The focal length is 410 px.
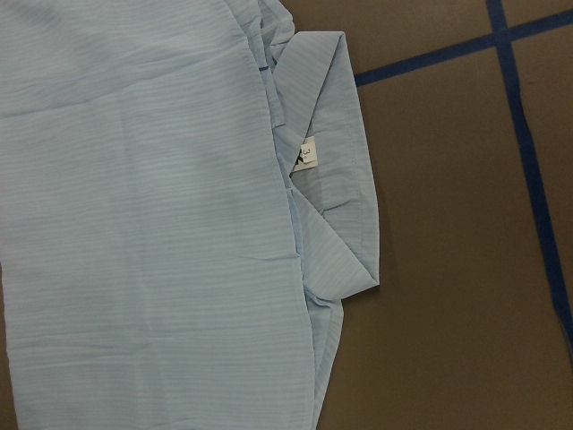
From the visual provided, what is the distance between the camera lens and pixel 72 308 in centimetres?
40.6

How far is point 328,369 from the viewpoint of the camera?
12.96 inches

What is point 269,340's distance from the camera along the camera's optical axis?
1.120ft

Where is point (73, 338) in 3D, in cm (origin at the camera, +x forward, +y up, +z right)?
(40.3, -12.1, -20.8)

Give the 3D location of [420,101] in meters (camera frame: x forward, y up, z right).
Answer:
(0.311, 0.084, 0.100)

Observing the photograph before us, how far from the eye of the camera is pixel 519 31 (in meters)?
0.29

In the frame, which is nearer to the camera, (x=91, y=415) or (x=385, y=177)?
(x=385, y=177)

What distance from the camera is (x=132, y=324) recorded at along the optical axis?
38.5 cm

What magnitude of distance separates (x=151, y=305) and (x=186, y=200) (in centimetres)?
10.2

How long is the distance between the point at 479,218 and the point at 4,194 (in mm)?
469

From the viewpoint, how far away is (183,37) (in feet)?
1.25

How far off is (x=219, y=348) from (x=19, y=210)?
27.1cm

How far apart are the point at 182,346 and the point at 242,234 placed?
0.377ft

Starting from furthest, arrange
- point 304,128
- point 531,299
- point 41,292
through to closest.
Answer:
point 41,292 → point 304,128 → point 531,299

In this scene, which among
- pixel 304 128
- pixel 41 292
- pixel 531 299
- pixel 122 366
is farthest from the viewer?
pixel 41 292

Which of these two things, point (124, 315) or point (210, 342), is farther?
point (124, 315)

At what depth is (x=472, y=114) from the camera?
0.981 feet

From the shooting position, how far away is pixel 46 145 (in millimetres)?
429

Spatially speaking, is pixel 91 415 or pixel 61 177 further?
pixel 61 177

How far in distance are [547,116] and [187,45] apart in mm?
299

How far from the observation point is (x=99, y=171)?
406 mm

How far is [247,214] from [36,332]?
0.26 m

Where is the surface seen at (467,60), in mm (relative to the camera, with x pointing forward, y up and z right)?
(301, 112, 131)
